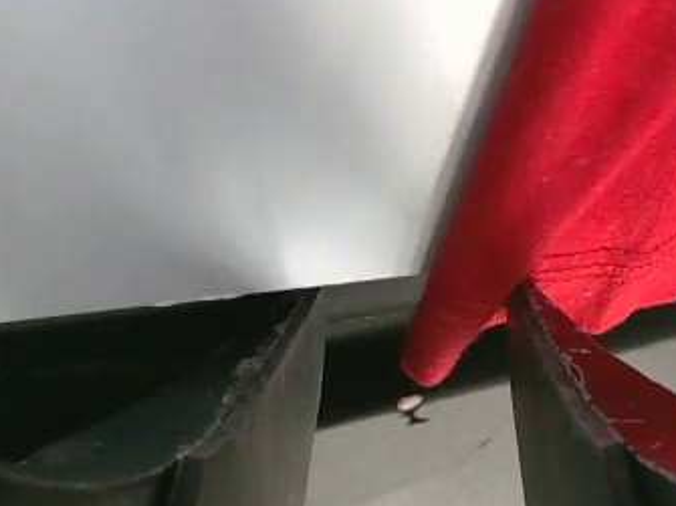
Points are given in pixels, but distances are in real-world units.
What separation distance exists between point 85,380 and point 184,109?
52mm

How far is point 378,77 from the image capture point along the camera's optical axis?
0.10 metres

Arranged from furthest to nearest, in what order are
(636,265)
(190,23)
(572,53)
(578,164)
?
(636,265) → (578,164) → (572,53) → (190,23)

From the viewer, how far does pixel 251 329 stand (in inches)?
4.88

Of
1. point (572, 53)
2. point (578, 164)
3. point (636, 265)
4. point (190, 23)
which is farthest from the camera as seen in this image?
point (636, 265)

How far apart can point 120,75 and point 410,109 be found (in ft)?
0.13

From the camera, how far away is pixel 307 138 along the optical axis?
10.0 centimetres

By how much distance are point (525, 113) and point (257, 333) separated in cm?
5.2

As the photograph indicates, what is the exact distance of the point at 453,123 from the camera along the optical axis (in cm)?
11.2

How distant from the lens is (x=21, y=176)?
86 millimetres

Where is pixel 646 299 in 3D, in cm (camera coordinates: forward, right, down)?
(17.1, 6.9, 1.0)

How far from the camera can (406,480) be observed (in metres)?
0.18

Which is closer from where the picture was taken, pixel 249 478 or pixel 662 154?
pixel 249 478

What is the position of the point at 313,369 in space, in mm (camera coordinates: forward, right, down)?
(139, -4, 20)

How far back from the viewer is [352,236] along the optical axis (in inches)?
4.64

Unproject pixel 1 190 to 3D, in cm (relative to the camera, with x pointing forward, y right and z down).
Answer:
(8.6, -3.5, -0.7)

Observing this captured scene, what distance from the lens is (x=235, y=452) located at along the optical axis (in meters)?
0.09

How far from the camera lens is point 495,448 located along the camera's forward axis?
196 millimetres

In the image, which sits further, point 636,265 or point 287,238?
point 636,265

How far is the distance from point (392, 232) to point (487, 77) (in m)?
0.03

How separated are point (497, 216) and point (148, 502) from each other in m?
0.08

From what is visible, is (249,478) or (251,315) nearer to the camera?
(249,478)
